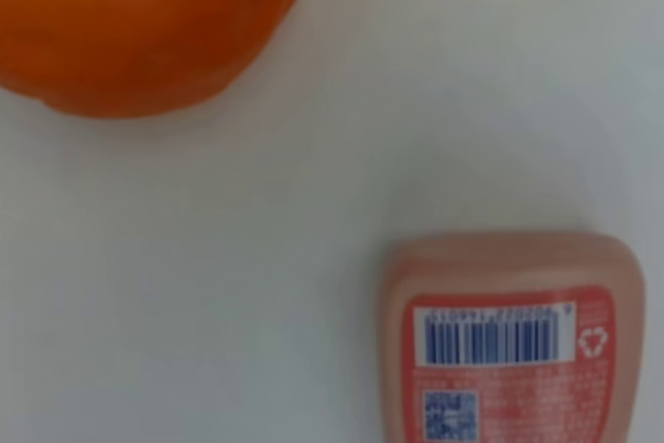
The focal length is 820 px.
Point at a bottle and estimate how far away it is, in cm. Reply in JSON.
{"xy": [511, 334], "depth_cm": 15.3}
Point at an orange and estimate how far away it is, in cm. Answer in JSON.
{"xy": [97, 46], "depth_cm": 12.9}
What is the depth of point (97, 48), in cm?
13.0
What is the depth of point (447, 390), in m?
0.157
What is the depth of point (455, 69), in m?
0.173
